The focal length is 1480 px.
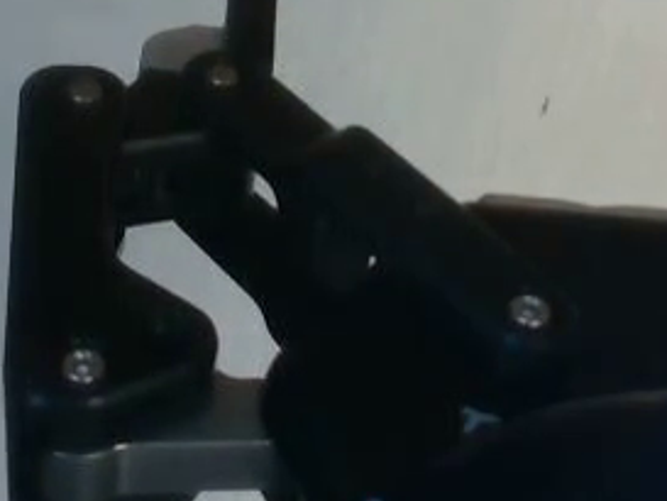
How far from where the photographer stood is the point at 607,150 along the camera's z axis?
1.393 ft

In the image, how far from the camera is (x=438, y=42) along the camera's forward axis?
0.41 meters

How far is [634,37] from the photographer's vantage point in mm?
408

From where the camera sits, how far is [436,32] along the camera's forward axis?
40.7cm

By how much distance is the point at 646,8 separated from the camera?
0.40m

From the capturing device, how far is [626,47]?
40.9cm

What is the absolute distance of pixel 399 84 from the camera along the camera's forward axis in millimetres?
414

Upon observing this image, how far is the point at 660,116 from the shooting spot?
1.377 ft
